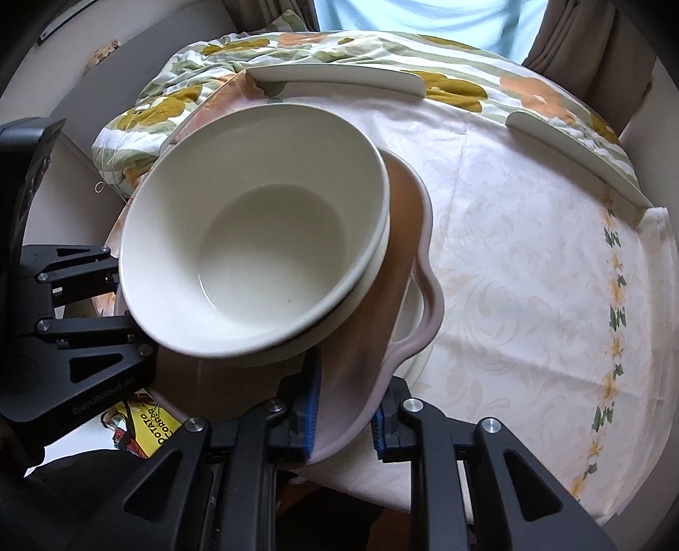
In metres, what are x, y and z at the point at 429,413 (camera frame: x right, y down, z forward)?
(0.028, 0.040, 0.071)

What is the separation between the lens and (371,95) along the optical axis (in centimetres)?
24.6

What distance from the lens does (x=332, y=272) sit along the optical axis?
0.389 ft

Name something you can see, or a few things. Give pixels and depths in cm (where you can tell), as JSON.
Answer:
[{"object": "pink wavy-rimmed plate", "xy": [399, 254]}, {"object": "floral cloth", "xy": [530, 276], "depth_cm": 16.5}, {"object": "white plate", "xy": [413, 321]}]

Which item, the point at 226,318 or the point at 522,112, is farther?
the point at 522,112

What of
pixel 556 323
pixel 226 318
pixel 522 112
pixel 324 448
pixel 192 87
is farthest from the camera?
pixel 192 87

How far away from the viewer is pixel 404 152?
0.702 feet

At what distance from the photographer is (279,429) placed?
0.226 ft

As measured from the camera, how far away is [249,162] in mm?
124

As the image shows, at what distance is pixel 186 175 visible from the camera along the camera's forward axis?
0.11 m

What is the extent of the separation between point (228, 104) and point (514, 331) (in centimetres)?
41.0

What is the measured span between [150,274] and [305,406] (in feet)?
0.28

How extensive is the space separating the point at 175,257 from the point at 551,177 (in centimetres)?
33.8

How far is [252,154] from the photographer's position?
4.76 inches

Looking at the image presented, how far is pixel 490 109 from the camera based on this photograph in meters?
0.47

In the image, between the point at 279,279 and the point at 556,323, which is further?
the point at 556,323

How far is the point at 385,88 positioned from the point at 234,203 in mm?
254

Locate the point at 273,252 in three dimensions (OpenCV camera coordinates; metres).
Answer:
(-0.032, -0.017, 0.124)
